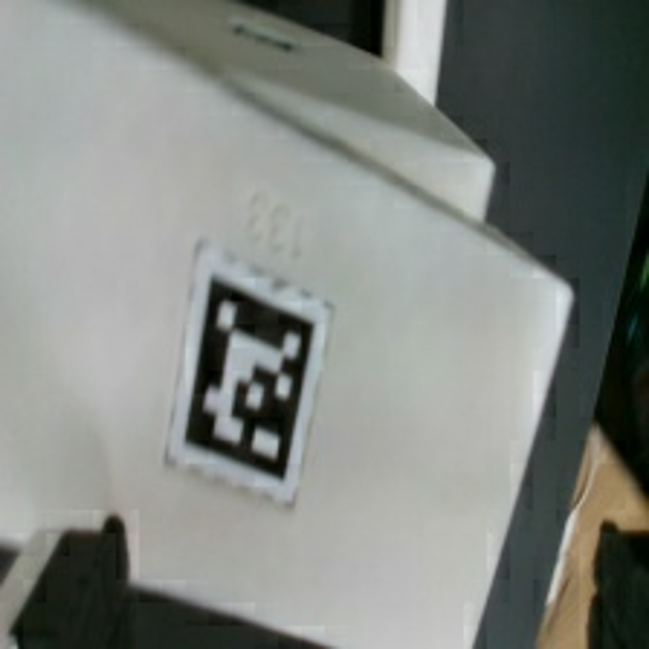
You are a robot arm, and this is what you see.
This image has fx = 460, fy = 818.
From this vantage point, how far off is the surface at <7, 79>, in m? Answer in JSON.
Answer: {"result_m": 0.070}
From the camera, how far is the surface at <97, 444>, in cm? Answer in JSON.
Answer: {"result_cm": 8.4}
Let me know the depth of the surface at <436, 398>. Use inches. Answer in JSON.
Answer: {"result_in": 3.8}
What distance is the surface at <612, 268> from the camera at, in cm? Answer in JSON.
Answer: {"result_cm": 29.0}
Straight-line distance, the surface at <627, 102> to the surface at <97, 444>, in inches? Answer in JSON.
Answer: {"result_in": 11.5}
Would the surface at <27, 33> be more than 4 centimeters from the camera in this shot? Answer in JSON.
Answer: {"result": true}
